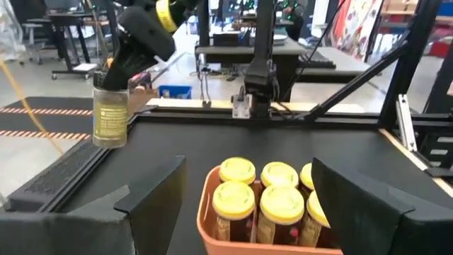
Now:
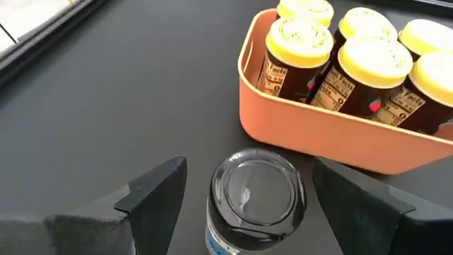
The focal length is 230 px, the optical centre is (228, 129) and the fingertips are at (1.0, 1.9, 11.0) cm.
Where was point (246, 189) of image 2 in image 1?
out of view
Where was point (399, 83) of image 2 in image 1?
[300, 217]
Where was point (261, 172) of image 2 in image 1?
out of view
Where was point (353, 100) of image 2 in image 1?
[278, 232]
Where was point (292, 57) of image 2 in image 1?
[230, 214]
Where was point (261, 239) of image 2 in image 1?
out of view
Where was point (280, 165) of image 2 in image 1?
out of view
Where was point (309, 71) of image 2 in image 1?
[244, 220]
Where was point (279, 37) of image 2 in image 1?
[219, 202]
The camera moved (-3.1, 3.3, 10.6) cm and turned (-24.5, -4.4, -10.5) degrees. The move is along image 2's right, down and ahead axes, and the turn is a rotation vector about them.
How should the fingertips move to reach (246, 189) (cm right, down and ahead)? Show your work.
In image 1: out of view, so can't triangulate
Depth by eye ≈ 10.0 cm
Right of the camera = (x - centre x) · depth / focal length = (246 - 228) · 10.0 / 230 = 0.8 cm
Down from the camera = (y - centre y) · depth / focal length = (189 - 129) · 10.0 / 230 = 2.6 cm
From the fingertips = (right, down, depth) - fingertips = (0.8, 2.6, 10.0) - (1.0, 1.9, 11.0) = (-0.2, 0.7, -1.0) cm
Between the fingers? yes
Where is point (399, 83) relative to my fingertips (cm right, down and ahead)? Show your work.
In image 1: (300, 217)
Lens distortion: small
With the camera's turn undone = (300, 217) rotated by (24.5, 4.4, 10.5) degrees = (306, 128)
Shift in x = 306 - 399 = -93 px
Pixels from centre = 306 - 228 = 78 px
Depth = (focal length · move right - pixels from centre · move ahead) / shift = (230 · (-3.1) - 78 · 10.6) / (-93) = (-713 - 826.8) / (-93) = -1539.8 / (-93) = 16.6 cm
Right of the camera ≈ 12.5 cm
Down from the camera ≈ -3.4 cm
From the fingertips = (right, down, depth) - fingertips = (12.5, -3.4, 16.6) - (1.0, 1.9, 11.0) = (11.5, -5.3, 5.6) cm
Between the fingers? no
